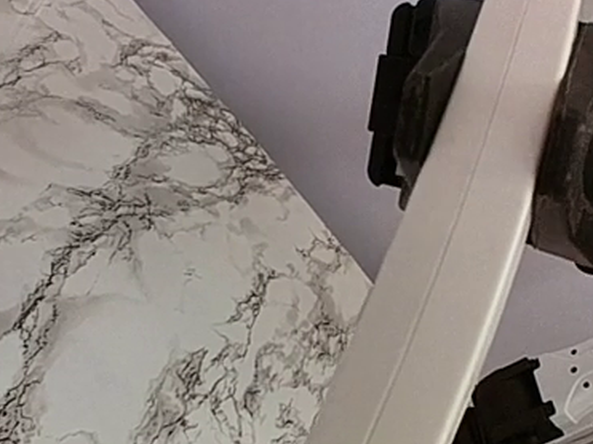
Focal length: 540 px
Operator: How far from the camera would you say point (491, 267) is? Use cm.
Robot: 7.8cm
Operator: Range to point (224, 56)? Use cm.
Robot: 67.5cm
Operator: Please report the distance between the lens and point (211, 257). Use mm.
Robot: 453mm
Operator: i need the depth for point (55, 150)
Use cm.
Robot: 38.4cm
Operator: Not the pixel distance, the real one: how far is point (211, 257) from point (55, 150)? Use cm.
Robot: 15.8cm
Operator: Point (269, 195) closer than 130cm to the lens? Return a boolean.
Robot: True
